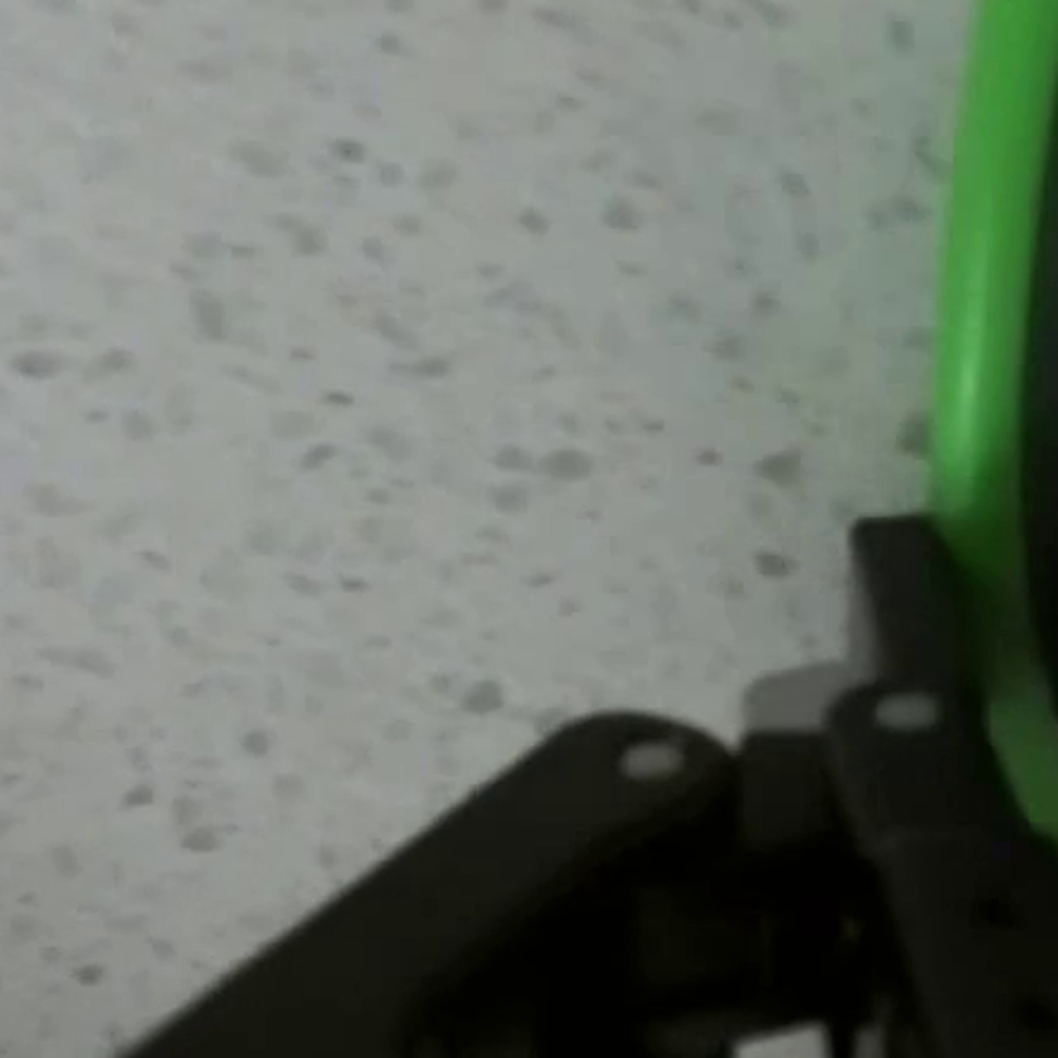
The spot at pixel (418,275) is 0 mm above the counter.
